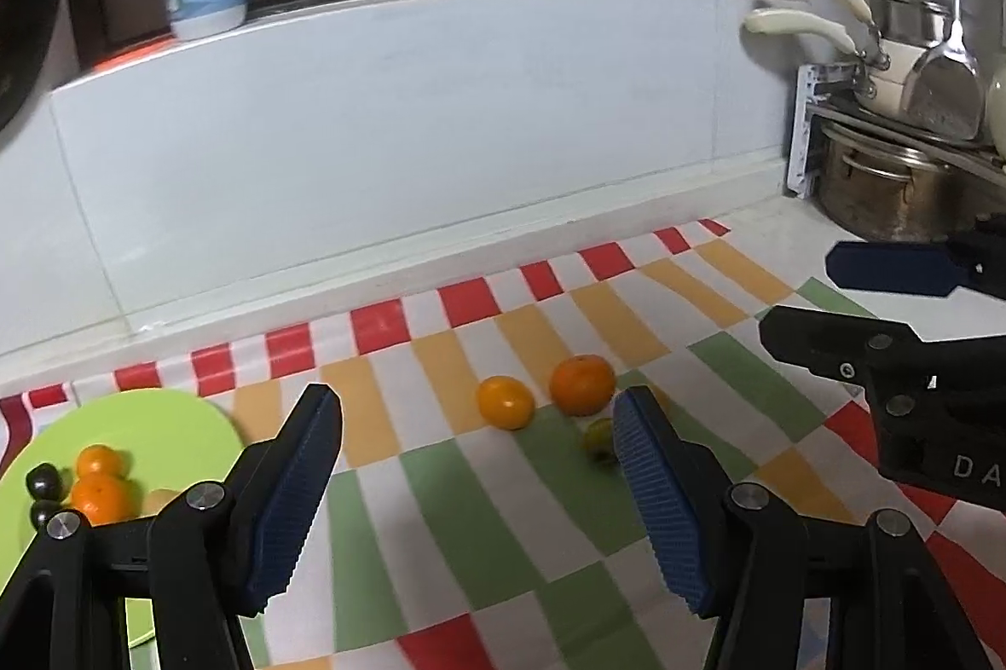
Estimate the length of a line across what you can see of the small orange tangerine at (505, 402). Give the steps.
Physical size ≈ 3.5 cm
Edges: (476, 395), (533, 409)
Size in the image = √((533 − 476)² + (409 − 395)²) = 59 px
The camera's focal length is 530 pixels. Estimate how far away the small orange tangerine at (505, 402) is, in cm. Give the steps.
Depth = focal length × physical size ÷ size in the image = 530 × 3.5 ÷ 59 = 31.4 cm
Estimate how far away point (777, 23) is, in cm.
42.9
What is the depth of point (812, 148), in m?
0.53
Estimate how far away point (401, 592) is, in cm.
21.5
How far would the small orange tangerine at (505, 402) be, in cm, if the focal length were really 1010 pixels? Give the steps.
Depth = focal length × physical size ÷ size in the image = 1010 × 3.5 ÷ 59 = 59.9 cm
